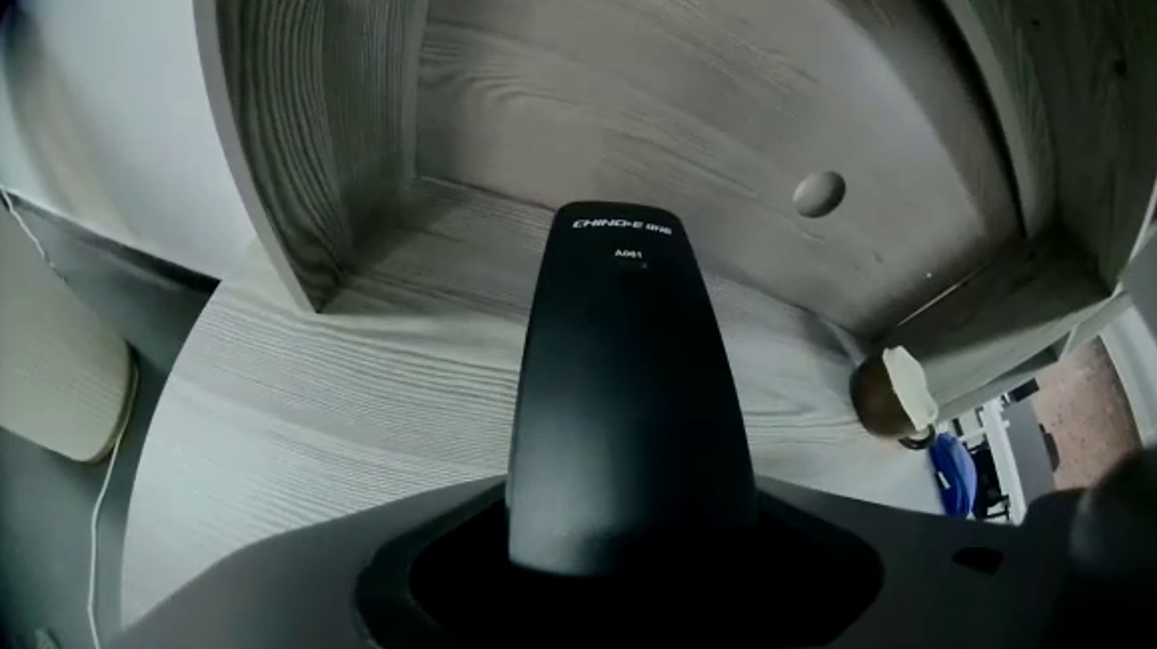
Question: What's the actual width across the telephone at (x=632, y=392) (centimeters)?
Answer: The telephone at (x=632, y=392): about 7.4 cm.

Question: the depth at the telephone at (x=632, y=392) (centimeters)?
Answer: 9.6 cm or so.

